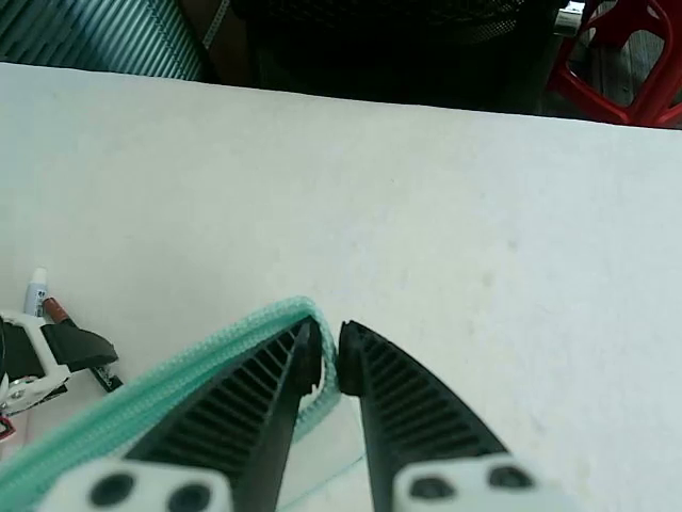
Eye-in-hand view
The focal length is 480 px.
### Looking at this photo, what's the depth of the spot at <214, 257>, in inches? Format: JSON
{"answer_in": 14.3}

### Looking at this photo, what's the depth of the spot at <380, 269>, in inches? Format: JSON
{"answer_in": 14.0}

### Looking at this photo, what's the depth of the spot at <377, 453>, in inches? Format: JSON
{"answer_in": 3.8}

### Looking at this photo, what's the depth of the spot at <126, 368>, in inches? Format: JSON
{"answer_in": 13.1}

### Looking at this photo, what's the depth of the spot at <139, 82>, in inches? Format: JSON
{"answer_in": 17.2}

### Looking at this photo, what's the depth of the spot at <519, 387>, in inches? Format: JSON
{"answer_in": 12.5}

